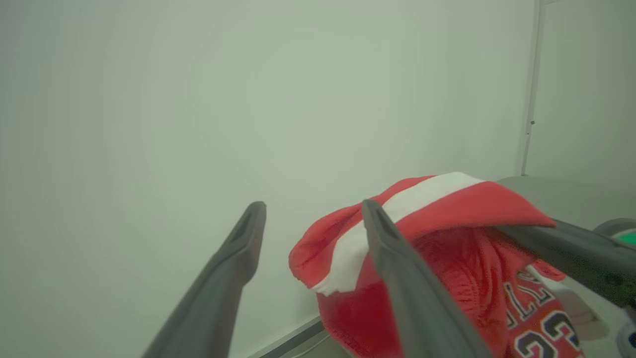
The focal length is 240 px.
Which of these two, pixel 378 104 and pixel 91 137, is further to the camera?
pixel 378 104

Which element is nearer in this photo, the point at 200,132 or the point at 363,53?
the point at 200,132

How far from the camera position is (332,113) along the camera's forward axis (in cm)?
65.3

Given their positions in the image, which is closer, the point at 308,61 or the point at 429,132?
the point at 308,61

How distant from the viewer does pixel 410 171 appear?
929 mm

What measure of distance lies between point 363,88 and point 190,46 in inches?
17.51

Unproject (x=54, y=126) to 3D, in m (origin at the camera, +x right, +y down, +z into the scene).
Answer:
(-0.417, -0.099, 0.355)

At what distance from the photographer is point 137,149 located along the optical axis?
0.43 meters

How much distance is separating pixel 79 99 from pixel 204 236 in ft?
1.08

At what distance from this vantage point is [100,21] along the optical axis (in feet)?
1.16

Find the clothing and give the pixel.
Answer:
(447, 233)

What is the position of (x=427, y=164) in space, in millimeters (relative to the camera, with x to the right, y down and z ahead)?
(442, -102, 985)

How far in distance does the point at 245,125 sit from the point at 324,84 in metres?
0.23

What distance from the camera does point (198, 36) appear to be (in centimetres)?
43.7

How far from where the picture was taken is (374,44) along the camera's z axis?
669mm

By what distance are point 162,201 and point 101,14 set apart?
1.058 feet

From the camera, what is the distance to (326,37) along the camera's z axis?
0.59 m

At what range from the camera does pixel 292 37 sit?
1.770 ft
